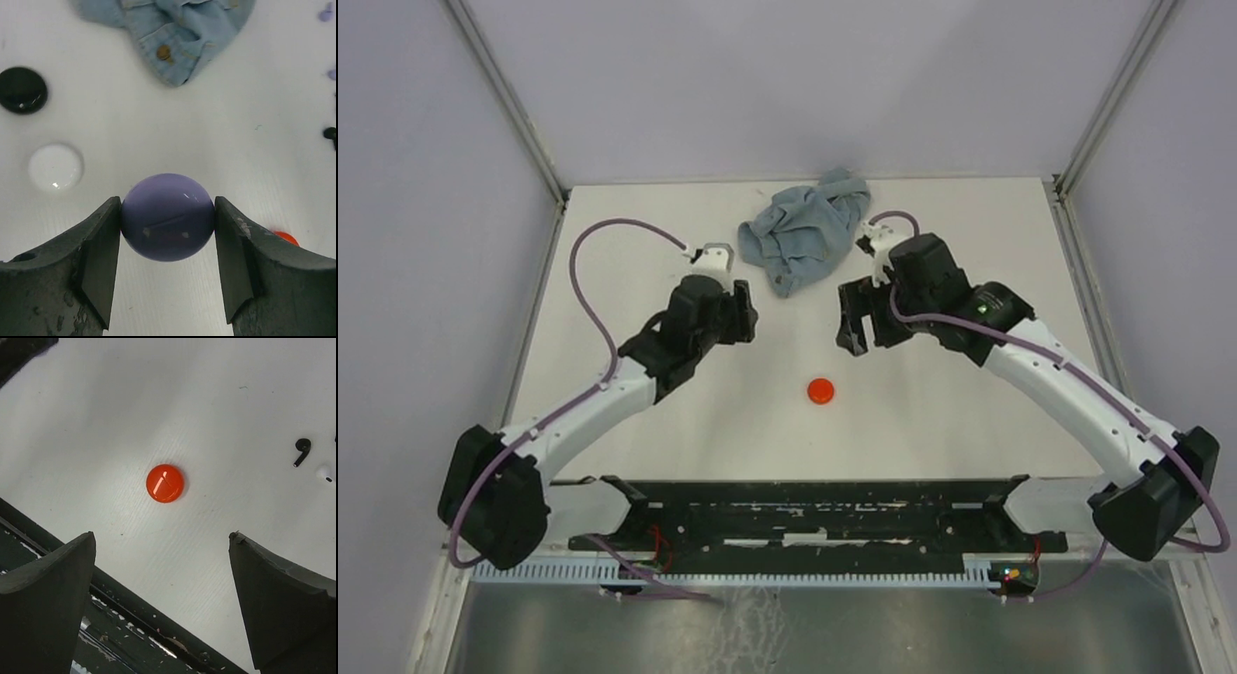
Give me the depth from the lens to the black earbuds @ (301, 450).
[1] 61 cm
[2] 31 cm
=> [2] 31 cm
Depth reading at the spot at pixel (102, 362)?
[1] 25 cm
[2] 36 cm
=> [2] 36 cm
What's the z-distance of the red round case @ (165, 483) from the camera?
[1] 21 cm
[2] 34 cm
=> [2] 34 cm
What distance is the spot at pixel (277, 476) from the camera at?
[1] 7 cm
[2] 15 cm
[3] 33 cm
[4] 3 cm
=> [3] 33 cm
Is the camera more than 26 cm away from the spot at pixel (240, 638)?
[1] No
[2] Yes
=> [2] Yes
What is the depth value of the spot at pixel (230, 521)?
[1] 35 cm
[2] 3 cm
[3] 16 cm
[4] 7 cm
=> [1] 35 cm
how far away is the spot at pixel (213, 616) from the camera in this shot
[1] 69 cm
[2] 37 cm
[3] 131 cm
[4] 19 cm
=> [2] 37 cm
